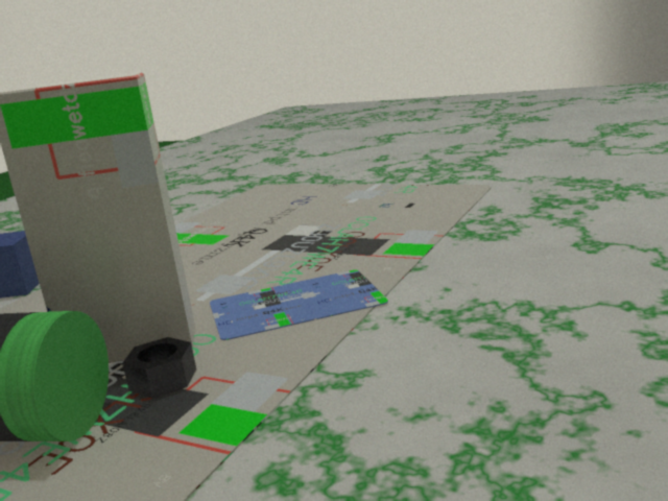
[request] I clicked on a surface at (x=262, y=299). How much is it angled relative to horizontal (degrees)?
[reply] 0
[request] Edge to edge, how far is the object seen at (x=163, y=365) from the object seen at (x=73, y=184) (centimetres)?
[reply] 1.2
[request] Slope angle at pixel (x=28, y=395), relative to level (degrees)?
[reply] 77
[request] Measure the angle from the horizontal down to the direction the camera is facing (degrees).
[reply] 19
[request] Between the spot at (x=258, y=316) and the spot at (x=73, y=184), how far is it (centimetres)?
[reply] 11.0
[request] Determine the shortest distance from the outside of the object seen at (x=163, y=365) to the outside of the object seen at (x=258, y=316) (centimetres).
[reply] 2.7
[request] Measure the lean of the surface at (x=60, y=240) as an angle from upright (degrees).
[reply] 0
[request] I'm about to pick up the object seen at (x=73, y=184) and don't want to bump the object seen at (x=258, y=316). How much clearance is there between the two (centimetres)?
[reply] 1.0
